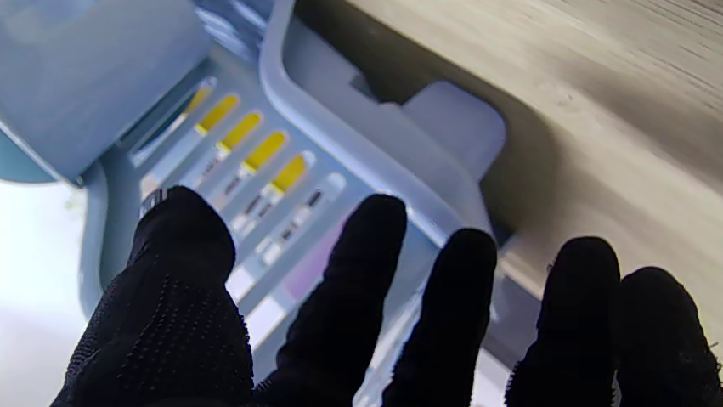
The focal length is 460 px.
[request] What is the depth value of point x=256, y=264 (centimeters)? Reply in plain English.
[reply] Seen from the camera, point x=256, y=264 lies at a depth of 20.6 cm.
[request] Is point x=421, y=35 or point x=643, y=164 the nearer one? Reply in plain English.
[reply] Between point x=421, y=35 and point x=643, y=164, the one more in the foreground is point x=643, y=164.
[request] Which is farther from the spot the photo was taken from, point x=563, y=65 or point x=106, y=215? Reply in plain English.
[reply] Between point x=563, y=65 and point x=106, y=215, the one lying at greater depth is point x=106, y=215.
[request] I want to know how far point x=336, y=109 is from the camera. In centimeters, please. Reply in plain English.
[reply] Along the camera's viewing axis, point x=336, y=109 is 22.2 cm out.
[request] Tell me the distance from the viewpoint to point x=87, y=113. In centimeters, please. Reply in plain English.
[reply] From the viewpoint of this photo, point x=87, y=113 is 22.1 cm away.
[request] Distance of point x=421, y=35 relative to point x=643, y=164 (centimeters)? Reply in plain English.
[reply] The 3D distance between point x=643, y=164 and point x=421, y=35 comes to 11.0 cm.
